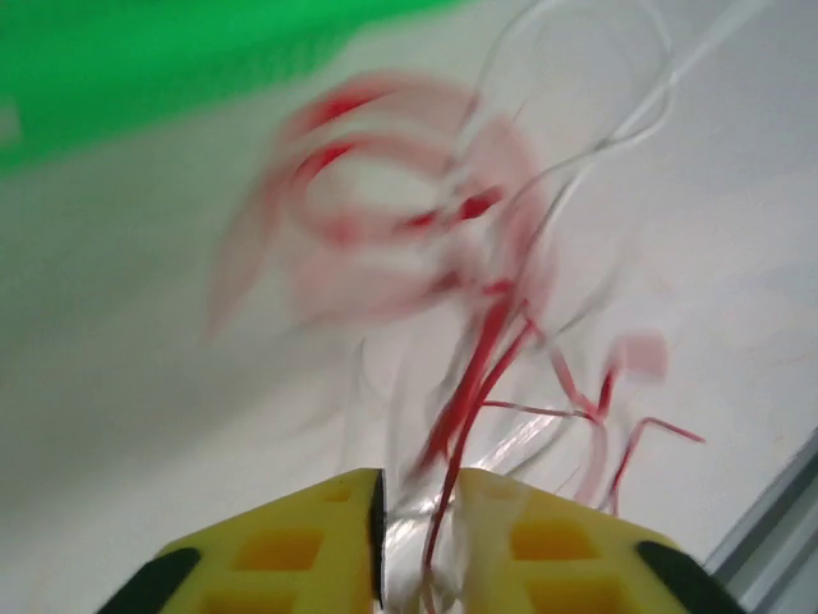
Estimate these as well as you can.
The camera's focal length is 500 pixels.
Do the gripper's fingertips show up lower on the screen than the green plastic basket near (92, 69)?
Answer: yes
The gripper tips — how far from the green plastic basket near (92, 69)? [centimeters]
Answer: roughly 16.9 cm
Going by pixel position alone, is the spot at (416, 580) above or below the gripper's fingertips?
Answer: below
